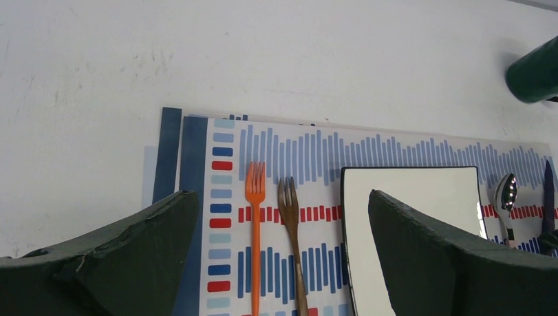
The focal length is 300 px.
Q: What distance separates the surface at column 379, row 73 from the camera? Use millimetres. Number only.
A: 446
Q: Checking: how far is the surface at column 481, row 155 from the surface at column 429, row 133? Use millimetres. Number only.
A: 98
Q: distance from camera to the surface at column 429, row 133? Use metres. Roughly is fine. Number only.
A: 0.44
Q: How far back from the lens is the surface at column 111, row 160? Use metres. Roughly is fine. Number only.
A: 0.32
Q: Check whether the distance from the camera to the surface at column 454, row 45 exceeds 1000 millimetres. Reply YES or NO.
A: NO
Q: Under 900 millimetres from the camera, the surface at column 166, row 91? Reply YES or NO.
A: YES
